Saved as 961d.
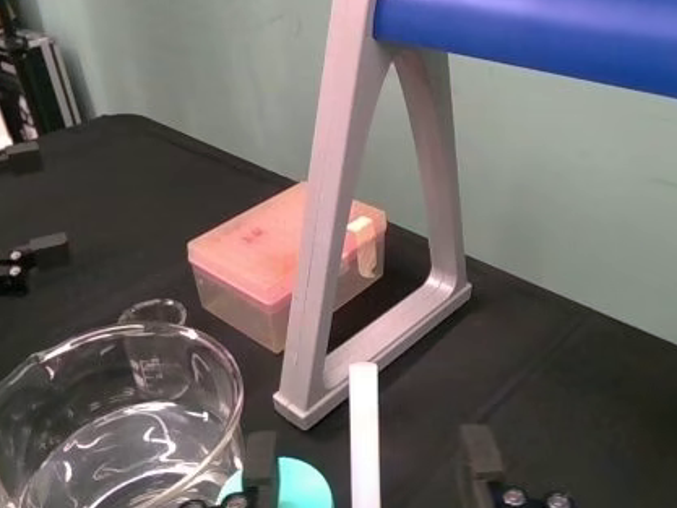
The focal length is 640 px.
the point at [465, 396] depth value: 37.8 centimetres
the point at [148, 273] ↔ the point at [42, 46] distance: 120.2 centimetres
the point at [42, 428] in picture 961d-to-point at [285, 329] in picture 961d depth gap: 15.1 centimetres
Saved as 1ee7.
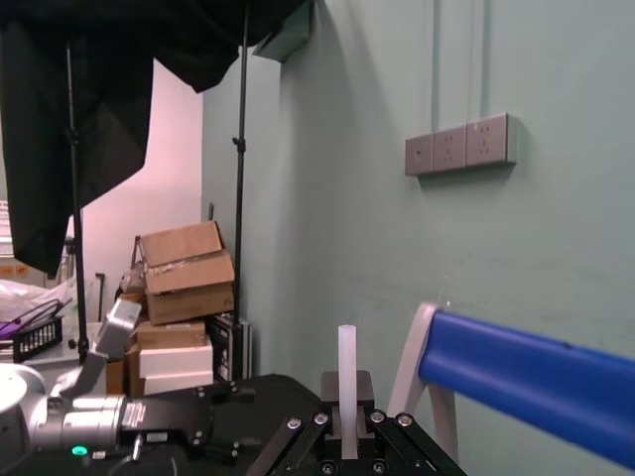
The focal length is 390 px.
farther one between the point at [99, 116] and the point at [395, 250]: the point at [99, 116]
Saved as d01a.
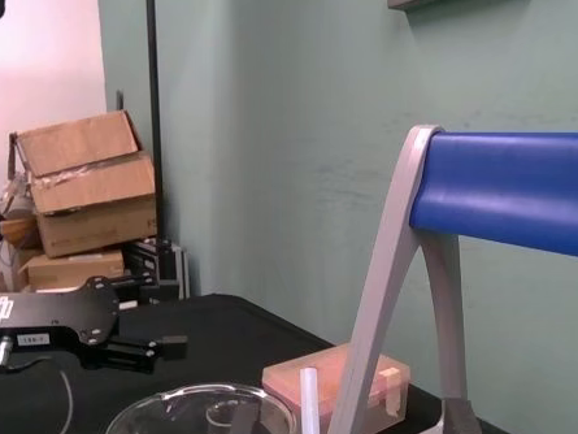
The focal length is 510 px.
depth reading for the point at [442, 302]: 40.1 centimetres
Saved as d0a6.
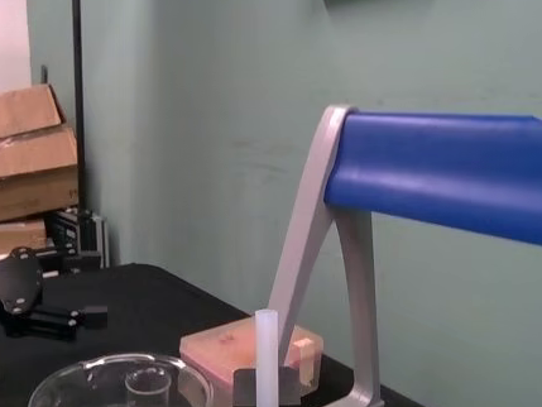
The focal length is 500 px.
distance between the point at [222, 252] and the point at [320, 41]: 55.2 centimetres
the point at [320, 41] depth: 89.2 centimetres
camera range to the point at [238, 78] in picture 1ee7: 200.2 centimetres
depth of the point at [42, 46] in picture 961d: 145.1 centimetres
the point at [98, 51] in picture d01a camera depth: 245.6 centimetres
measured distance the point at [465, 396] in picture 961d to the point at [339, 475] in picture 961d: 9.0 centimetres
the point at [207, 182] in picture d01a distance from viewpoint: 160.9 centimetres
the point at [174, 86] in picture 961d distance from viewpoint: 124.7 centimetres
